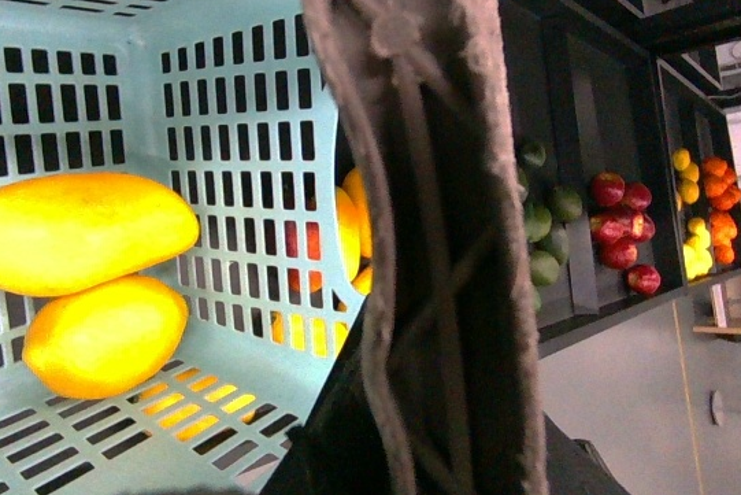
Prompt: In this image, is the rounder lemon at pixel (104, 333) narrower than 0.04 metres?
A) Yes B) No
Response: B) No

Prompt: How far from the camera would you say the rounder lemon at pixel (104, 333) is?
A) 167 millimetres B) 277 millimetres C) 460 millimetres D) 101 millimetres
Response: B) 277 millimetres

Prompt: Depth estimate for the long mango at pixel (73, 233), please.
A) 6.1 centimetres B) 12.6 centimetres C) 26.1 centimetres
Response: C) 26.1 centimetres

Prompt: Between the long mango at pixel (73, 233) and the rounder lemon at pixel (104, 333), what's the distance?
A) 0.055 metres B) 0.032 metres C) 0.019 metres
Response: A) 0.055 metres

